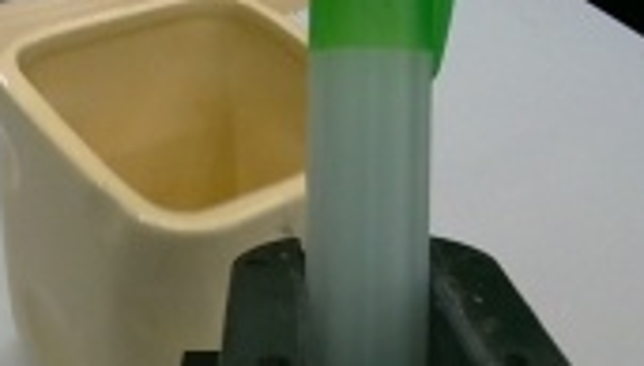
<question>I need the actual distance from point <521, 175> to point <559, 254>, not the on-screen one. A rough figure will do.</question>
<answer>Around 52 mm, point to point.</answer>
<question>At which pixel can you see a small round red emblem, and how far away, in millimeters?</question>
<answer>I can't spot any small round red emblem.</answer>
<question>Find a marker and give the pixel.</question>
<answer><367, 175></answer>
